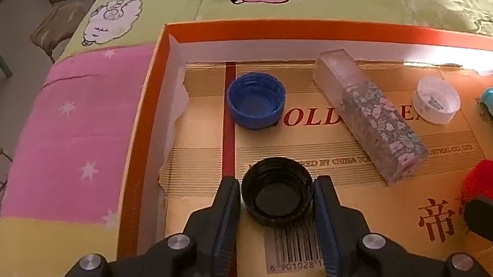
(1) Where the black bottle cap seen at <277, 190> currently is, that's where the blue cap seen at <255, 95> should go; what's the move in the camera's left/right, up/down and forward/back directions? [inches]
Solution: right: 0.5 inches, down: 1.6 inches, back: 1.3 inches
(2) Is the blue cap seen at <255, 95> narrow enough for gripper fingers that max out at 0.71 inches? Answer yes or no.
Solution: no
